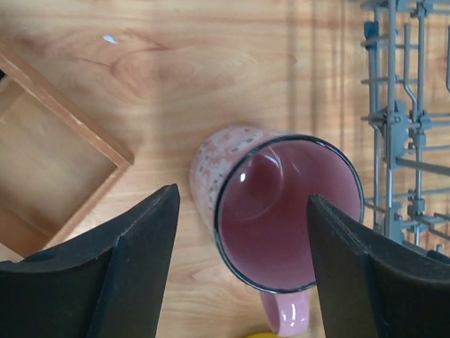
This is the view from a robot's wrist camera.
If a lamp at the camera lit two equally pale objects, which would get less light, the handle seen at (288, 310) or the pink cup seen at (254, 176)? The pink cup
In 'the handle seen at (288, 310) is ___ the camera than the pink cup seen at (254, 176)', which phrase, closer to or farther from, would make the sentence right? Closer to
